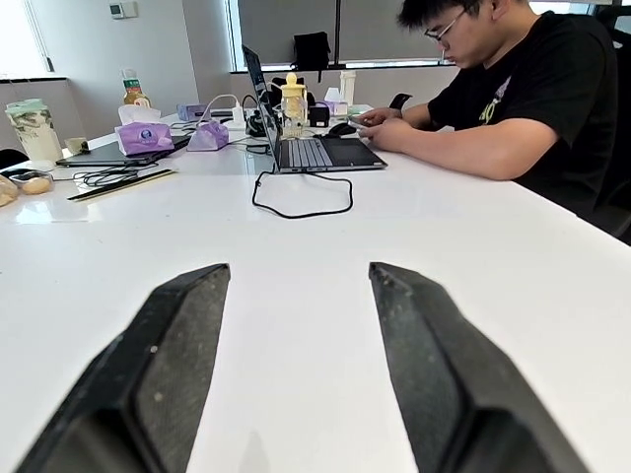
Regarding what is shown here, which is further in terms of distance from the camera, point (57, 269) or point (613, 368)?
point (57, 269)

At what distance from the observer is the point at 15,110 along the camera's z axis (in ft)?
2.192

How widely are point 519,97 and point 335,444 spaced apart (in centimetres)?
69.2

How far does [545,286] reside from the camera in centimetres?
29.5

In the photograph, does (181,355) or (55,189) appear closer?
(181,355)

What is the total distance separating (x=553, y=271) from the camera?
31.6 centimetres

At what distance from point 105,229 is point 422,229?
1.466 feet

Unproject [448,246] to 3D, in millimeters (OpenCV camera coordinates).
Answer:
(172, -8, 364)

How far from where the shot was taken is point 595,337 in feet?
0.780

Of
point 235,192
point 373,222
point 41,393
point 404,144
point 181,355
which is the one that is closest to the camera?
point 181,355

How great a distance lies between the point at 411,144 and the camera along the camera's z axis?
698 mm

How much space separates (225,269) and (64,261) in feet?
1.211

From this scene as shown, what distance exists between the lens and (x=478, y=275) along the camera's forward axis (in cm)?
31.5

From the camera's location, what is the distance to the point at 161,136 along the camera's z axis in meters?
0.763

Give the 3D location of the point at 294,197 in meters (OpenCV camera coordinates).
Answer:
(-0.023, -0.098, 0.523)

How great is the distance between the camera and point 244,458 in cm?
16.9

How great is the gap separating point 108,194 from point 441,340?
2.142ft

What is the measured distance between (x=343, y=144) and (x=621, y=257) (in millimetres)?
651

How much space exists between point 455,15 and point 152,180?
2.408ft

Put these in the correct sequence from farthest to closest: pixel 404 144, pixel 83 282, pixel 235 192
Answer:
pixel 404 144 > pixel 235 192 > pixel 83 282

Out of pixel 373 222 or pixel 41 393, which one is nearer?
pixel 41 393

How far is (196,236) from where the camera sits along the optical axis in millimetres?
404

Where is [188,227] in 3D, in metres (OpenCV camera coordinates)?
(-0.171, -0.038, 0.432)
